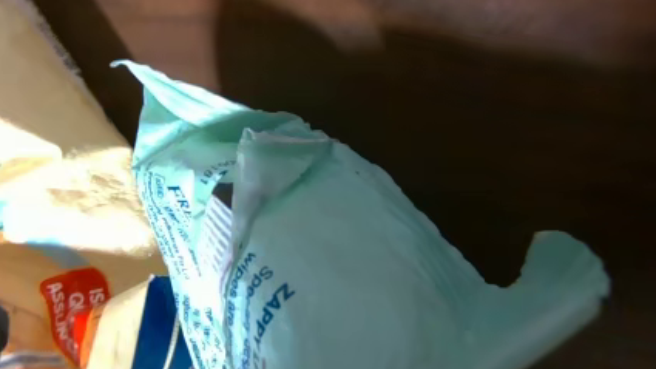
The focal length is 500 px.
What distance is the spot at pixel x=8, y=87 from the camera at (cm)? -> 10 cm
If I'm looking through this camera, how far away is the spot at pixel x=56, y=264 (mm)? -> 96 mm
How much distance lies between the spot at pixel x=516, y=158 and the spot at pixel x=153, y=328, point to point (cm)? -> 7 cm
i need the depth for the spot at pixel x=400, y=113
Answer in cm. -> 8 cm
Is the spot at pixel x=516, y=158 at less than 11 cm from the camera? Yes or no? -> yes
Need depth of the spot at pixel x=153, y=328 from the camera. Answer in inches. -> 4 in
